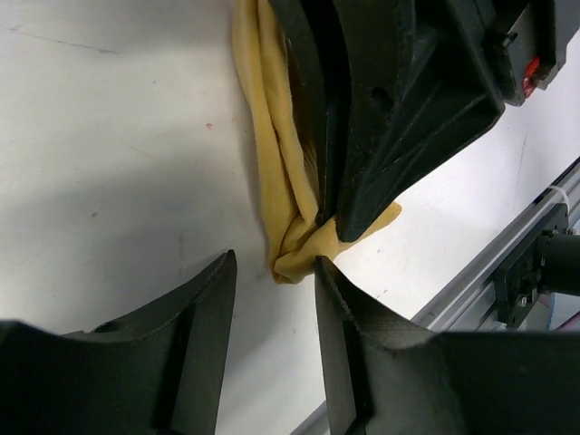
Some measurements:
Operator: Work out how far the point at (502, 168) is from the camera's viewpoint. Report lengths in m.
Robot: 0.335 m
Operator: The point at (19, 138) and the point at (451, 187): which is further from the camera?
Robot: the point at (451, 187)
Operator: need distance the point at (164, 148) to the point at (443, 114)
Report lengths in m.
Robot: 0.101 m
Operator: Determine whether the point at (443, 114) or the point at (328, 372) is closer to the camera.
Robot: the point at (328, 372)
